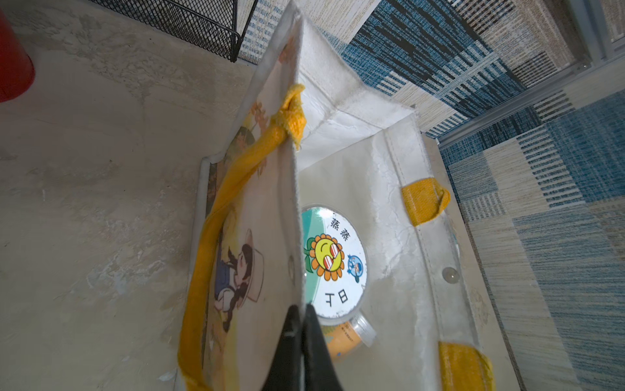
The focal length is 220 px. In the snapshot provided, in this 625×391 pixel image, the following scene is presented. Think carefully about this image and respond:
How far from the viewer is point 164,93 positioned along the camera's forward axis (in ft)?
1.059

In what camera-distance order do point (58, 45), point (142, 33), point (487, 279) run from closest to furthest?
point (58, 45) → point (142, 33) → point (487, 279)

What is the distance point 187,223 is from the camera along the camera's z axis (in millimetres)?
282

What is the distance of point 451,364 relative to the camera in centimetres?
19.3

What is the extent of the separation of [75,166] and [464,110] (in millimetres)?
885

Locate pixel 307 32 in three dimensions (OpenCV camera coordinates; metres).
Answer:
(0.003, -0.090, 0.134)

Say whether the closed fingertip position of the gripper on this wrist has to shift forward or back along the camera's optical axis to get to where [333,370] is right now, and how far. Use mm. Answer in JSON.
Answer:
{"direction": "back", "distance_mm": 32}

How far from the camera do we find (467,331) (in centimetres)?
19.4

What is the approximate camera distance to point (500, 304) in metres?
0.623

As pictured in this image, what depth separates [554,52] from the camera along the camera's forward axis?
0.507 m

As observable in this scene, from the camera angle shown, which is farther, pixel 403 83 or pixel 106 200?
pixel 403 83

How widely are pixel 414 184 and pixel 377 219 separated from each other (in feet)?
0.167

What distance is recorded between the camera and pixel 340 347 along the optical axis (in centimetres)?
17.8

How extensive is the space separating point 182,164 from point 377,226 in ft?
0.872

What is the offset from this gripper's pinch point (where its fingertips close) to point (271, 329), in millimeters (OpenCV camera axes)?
(-14, 8, 2)

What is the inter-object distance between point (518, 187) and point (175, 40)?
890mm

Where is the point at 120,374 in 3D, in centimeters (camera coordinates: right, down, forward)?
(-17.5, 16.7, 21.0)

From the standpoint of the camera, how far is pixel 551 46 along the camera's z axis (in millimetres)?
493

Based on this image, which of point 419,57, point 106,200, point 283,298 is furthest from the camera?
point 419,57

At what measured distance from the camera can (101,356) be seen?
0.207m

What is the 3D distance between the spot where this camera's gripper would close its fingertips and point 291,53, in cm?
12.7

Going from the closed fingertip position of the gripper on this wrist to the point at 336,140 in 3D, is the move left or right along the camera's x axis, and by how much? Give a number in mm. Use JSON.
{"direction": "right", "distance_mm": 35}

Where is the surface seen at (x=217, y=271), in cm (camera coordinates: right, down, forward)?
(-7.2, 6.5, 18.6)

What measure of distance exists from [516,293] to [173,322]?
823 mm

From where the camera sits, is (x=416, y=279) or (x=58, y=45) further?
(x=58, y=45)
